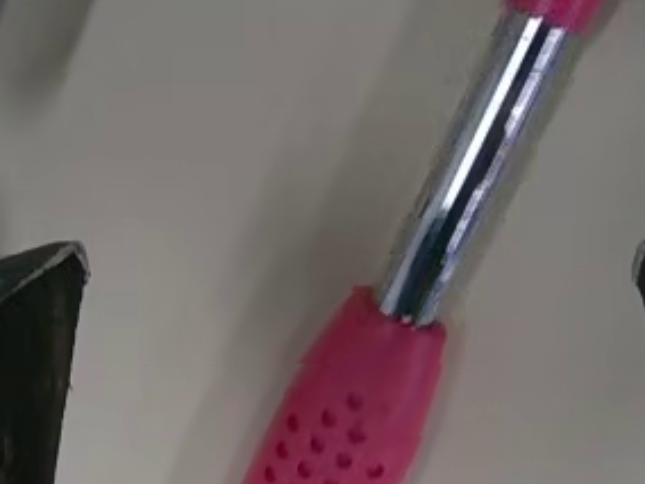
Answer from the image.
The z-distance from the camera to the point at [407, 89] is 13 centimetres.
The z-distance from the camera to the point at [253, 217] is 14 centimetres.
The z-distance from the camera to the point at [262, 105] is 13 centimetres.
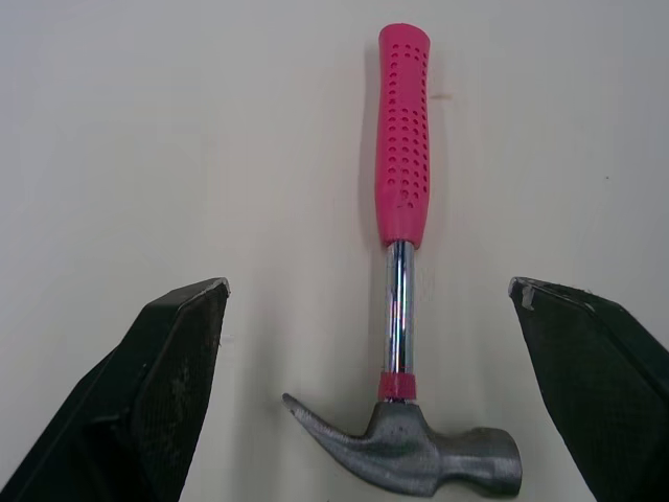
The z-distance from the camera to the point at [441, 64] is 19 centimetres.
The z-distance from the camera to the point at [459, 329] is 15 centimetres.
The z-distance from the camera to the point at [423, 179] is 16 centimetres.
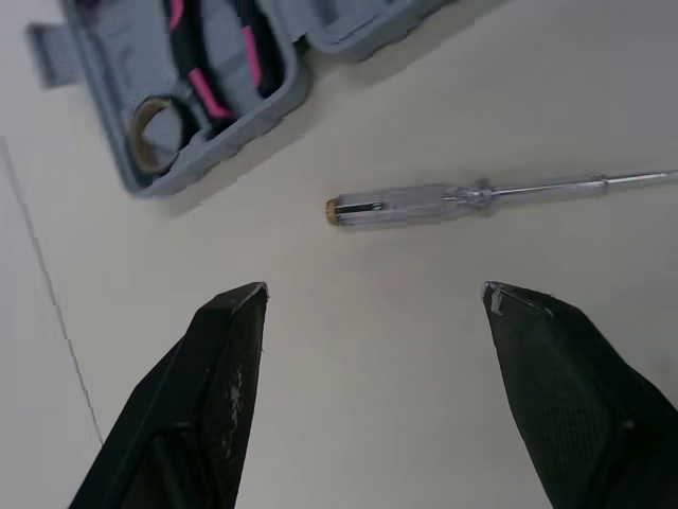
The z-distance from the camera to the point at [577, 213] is 15 centimetres.
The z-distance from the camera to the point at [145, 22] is 22 centimetres.
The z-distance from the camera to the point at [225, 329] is 7 centimetres.
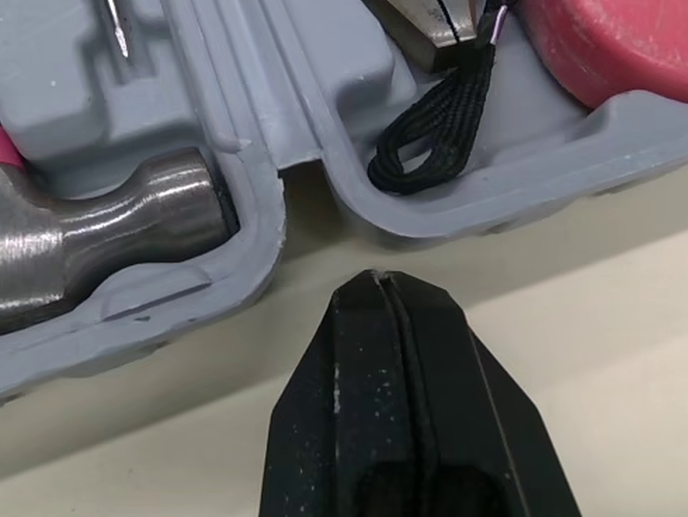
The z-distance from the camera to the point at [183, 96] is 10 centimetres.
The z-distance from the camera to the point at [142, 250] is 9 centimetres.
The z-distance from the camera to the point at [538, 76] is 11 centimetres.
